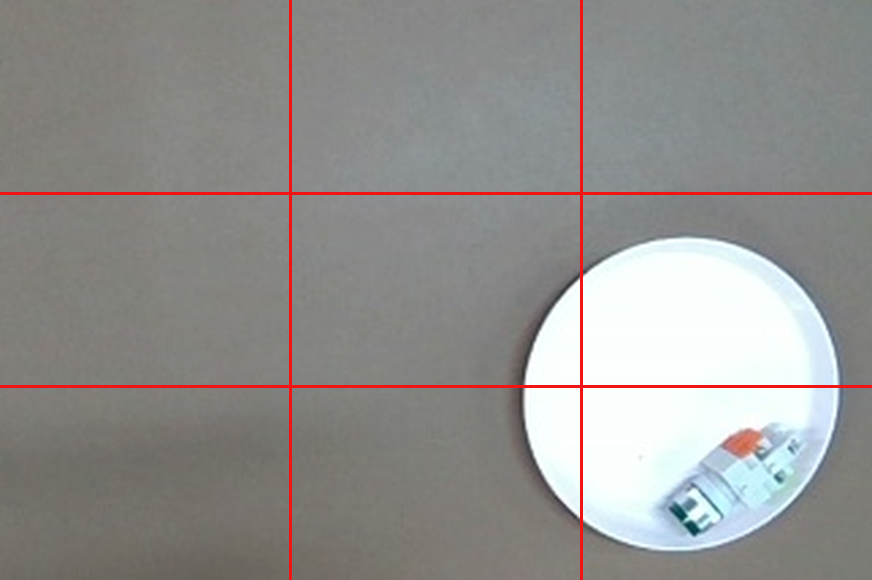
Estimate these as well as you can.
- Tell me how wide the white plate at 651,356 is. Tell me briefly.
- 187 mm or so.
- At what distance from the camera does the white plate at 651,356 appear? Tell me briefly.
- Around 624 mm.
